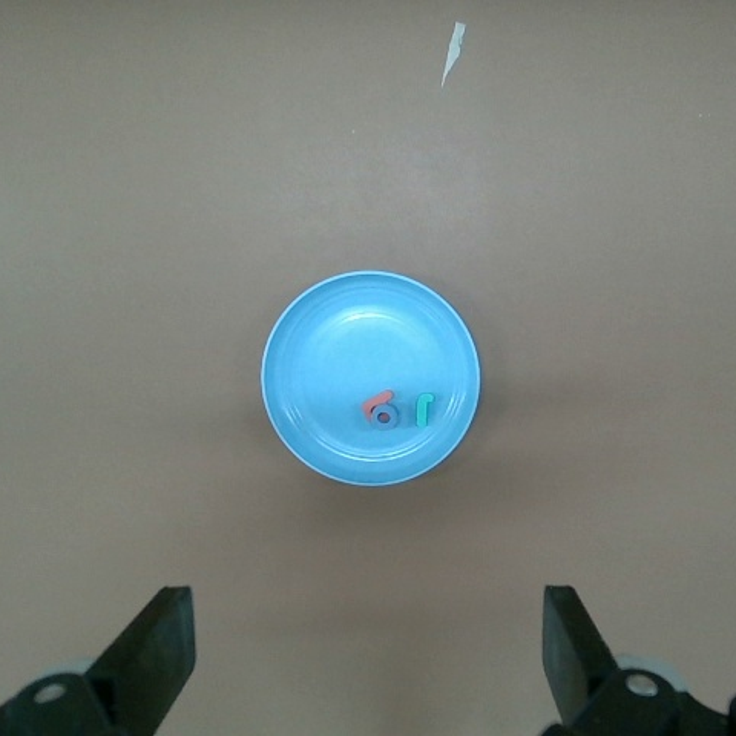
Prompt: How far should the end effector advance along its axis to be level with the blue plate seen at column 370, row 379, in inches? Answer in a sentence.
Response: The fingertips would come level with the blue plate seen at column 370, row 379 after a forward move of 15.4 inches.

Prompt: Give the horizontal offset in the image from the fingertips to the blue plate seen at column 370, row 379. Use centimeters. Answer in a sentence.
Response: The lateral move that lines the hand up with the blue plate seen at column 370, row 379 is 2.5 centimeters to the left.

